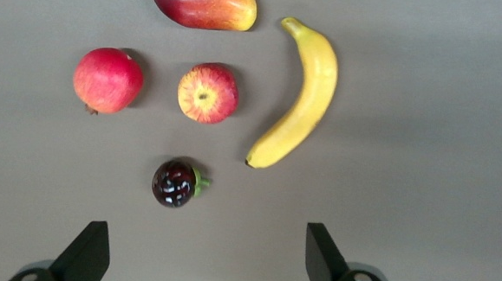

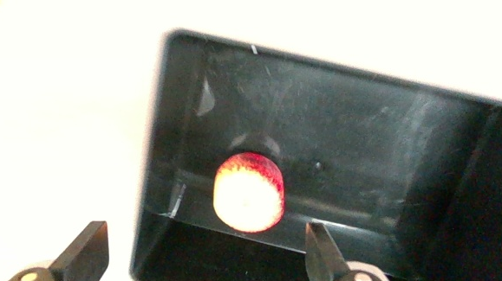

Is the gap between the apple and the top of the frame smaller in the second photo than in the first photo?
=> no
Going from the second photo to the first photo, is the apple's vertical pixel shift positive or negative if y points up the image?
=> positive
